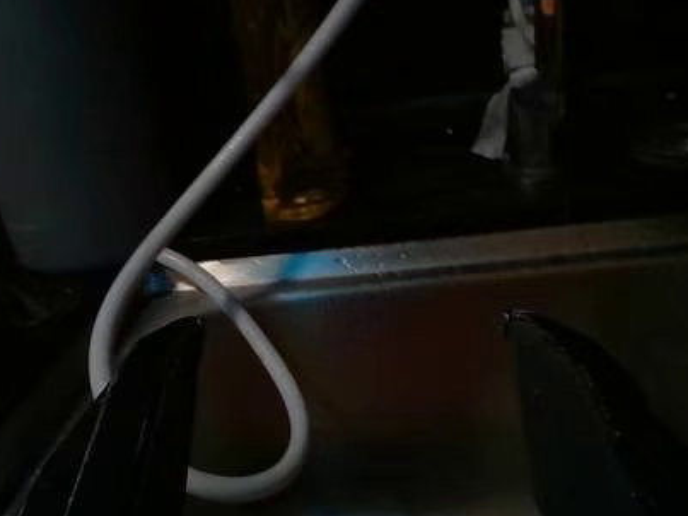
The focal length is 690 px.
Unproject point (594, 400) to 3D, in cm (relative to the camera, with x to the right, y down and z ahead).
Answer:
(3.0, 1.7, 8.4)

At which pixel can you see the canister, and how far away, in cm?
(12, 40), 36.0 cm

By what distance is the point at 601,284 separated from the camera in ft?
1.35

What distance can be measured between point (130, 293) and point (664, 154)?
334 mm

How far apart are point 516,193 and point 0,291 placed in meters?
0.32

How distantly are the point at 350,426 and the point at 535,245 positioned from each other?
0.16m

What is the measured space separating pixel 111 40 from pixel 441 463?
328mm

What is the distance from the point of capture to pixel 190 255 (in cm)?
45.0

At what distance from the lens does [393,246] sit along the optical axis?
437 mm

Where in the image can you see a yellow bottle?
(277,40)

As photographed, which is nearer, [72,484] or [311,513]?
[72,484]

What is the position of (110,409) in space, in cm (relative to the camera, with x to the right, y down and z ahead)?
(-2.7, 1.8, 8.0)

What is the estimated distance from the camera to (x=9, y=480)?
0.931 feet

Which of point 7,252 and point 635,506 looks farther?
point 7,252

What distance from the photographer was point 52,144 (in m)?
0.39

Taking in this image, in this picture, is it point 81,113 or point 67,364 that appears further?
point 81,113

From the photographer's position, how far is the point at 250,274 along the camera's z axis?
43.9 centimetres

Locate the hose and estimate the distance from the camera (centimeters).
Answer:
(227, 298), 41.5 centimeters

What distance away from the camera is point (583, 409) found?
0.09 metres

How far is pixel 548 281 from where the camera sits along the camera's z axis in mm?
415
